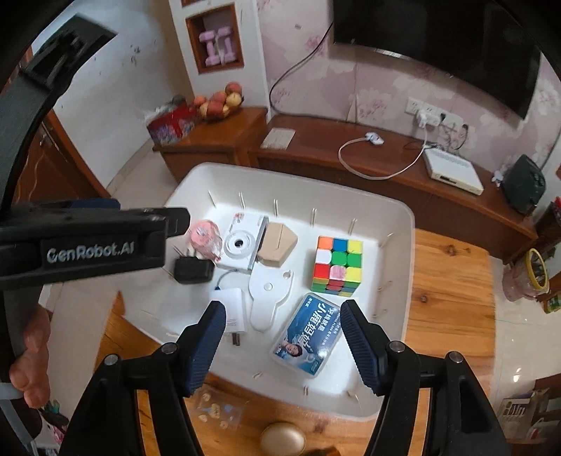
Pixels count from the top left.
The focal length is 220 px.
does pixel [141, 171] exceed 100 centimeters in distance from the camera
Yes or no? Yes.
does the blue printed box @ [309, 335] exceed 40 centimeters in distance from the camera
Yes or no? No.
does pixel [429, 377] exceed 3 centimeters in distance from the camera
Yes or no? Yes.
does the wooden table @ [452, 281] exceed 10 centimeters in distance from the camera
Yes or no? Yes.
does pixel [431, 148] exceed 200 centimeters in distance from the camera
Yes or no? No.
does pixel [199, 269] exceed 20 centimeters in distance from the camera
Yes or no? Yes.
